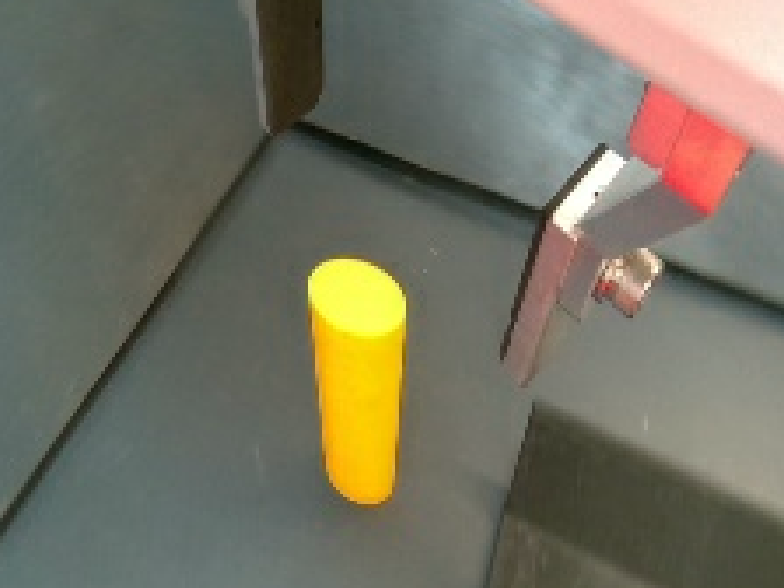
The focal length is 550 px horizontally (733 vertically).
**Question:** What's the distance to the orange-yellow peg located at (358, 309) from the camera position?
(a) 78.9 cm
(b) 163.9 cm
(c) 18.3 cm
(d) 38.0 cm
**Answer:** (c)

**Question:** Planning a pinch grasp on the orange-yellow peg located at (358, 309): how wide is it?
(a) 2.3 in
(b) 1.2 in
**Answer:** (b)

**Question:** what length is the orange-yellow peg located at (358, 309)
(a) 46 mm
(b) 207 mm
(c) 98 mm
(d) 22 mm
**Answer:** (c)

